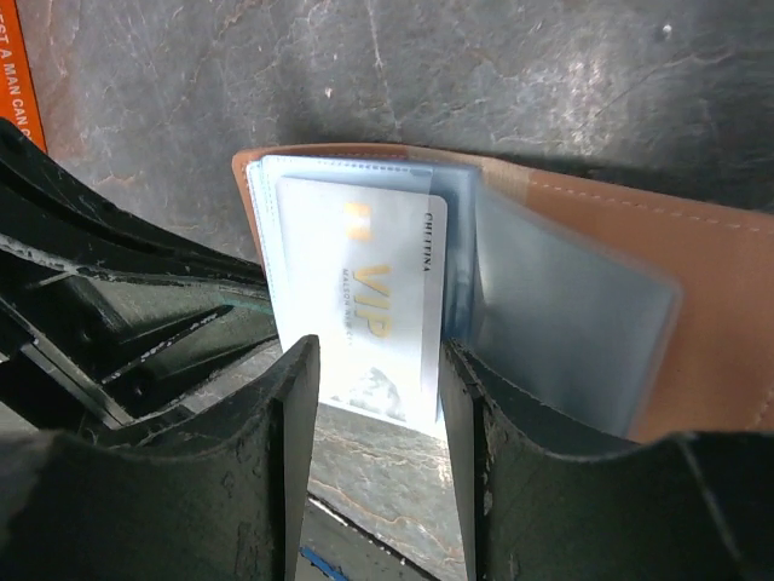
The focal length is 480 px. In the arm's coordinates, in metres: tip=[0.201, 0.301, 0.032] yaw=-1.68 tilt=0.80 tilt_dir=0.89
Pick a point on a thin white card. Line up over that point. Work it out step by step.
Thin white card: at (360, 259)
Going straight down, the gripper lands at: (389, 340)
Offset right in the picture: about -0.008 m
Offset up in the picture: about 0.027 m
Picture right, in the arm's axes = (cos(yaw), sin(yaw)) = (cos(-1.68), sin(-1.68)) = (-0.109, -0.994)
Picture up, in the arm's axes = (-sin(yaw), cos(yaw)) = (0.994, -0.109)
Move = offset right * picture right + offset up * picture up = -0.008 * (-0.109, -0.994) + 0.027 * (0.994, -0.109) = (0.028, 0.005) m
Target = tip + move = (0.201, 0.301) + (0.028, 0.005) = (0.229, 0.306) m
Distance to move = sqrt(0.028^2 + 0.005^2) = 0.028 m
Lined up to begin with (within 0.02 m)? 0.028 >= 0.02, so no
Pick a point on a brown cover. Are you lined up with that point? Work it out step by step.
Brown cover: at (716, 248)
Going straight down, the gripper lands at: (389, 340)
Offset right in the picture: about 0.076 m
Offset up in the picture: about 0.049 m
Picture right, in the arm's axes = (cos(yaw), sin(yaw)) = (cos(-1.68), sin(-1.68)) = (-0.109, -0.994)
Picture up, in the arm's axes = (-sin(yaw), cos(yaw)) = (0.994, -0.109)
Move = offset right * picture right + offset up * picture up = 0.076 * (-0.109, -0.994) + 0.049 * (0.994, -0.109) = (0.040, -0.081) m
Target = tip + move = (0.201, 0.301) + (0.040, -0.081) = (0.241, 0.220) m
Distance to move = sqrt(0.040^2 + (-0.081)^2) = 0.090 m
Lined up (within 0.02 m)? 0.090 >= 0.02, so no
